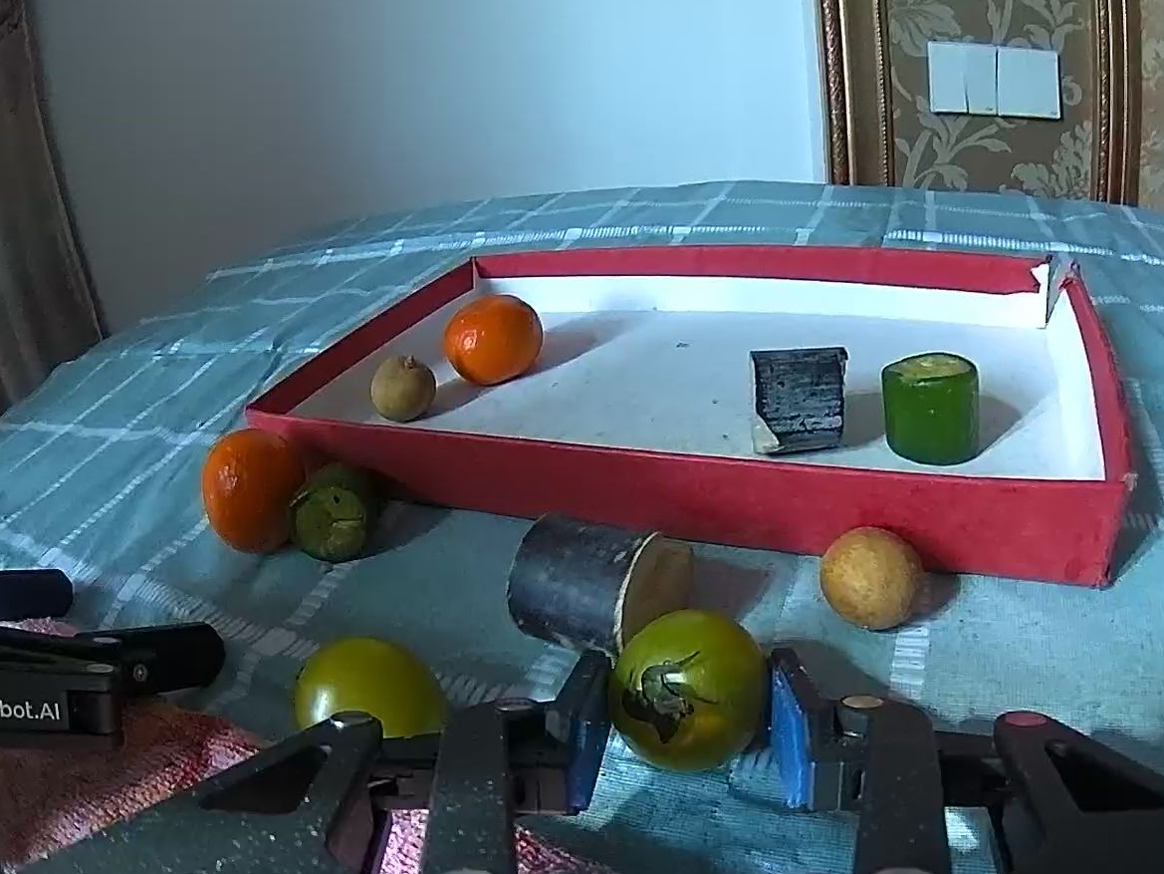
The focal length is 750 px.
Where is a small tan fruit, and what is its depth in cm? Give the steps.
Position in the image: (868, 572)
Endpoints: (822, 561), (918, 593)
Apparent size = √((918 - 822)² + (593 - 561)²) = 101 px
Real size ≈ 2.5 cm
Distance from the camera = focal length · real size / apparent size = 750 · 2.5 / 101 = 18.6 cm
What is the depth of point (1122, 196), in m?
0.810
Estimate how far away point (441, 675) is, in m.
0.185
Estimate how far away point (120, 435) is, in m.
0.357
